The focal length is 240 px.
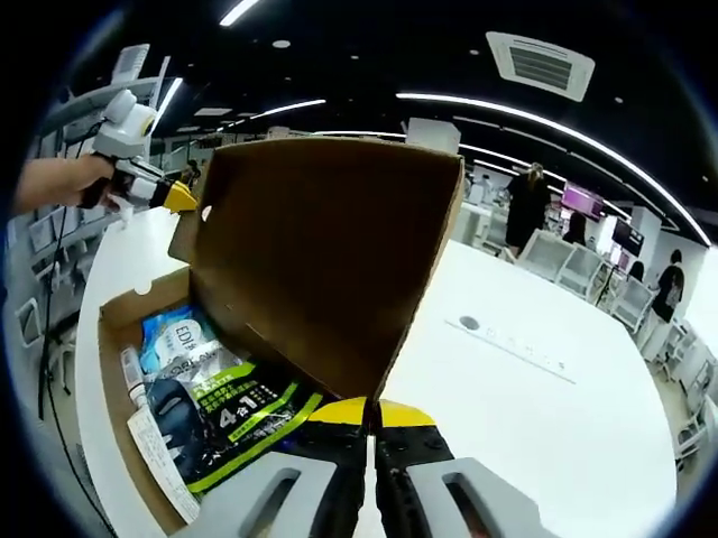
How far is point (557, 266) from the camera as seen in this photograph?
1.55m

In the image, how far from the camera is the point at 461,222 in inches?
112.72

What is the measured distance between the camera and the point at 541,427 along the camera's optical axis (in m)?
0.21

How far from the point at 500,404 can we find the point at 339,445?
0.28 meters

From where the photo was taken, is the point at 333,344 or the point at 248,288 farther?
the point at 248,288

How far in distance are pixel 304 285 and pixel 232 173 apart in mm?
165

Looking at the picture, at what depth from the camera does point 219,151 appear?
19.9 centimetres

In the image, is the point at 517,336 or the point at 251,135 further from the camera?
the point at 251,135

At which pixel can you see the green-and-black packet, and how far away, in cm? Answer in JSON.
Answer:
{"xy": [241, 409], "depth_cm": 13.6}

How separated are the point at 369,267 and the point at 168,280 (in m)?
0.28

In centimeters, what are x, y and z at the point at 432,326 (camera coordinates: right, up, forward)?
(10.6, -6.6, 38.7)

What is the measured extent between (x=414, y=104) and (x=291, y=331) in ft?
18.45

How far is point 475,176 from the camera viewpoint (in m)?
5.37

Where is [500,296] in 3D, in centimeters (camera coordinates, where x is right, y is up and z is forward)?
(33.8, -2.3, 54.6)

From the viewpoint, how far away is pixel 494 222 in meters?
2.61

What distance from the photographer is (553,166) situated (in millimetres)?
4025

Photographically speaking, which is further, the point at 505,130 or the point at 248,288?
the point at 505,130

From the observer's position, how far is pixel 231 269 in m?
0.20
